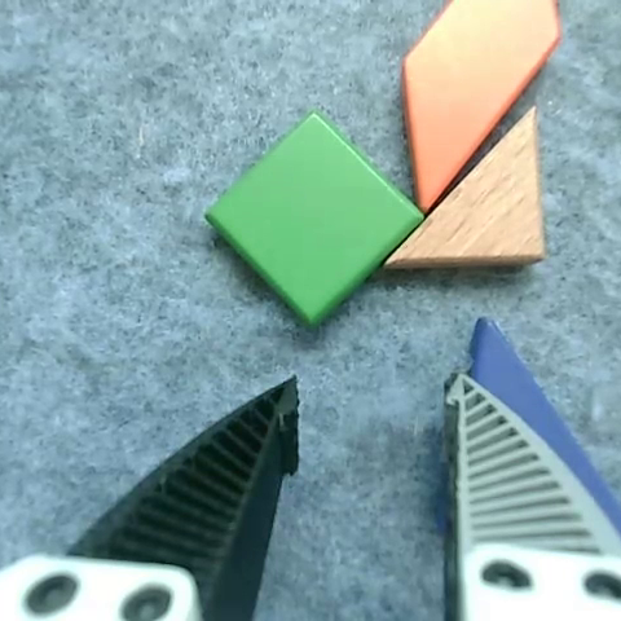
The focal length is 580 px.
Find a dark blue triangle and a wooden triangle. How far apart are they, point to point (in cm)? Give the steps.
Dark blue triangle: pixel (532, 401), depth ~ 12.3 cm
Wooden triangle: pixel (487, 215), depth ~ 12.7 cm
Difference in the image plane ~ 4.1 cm
Depth difference = 12.7 - 12.3 = 0.4 cm
Straight-line distance = sqrt(difference in the image plane**2 + depth difference**2) = sqrt(4.1**2 + 0.4**2) = 4.1 cm
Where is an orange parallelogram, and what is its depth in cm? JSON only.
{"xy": [474, 84], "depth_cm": 12.9}
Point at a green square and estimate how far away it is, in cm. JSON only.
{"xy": [312, 215], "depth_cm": 12.8}
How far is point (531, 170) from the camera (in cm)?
12.8
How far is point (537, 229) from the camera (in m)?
0.13
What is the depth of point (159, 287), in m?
0.14
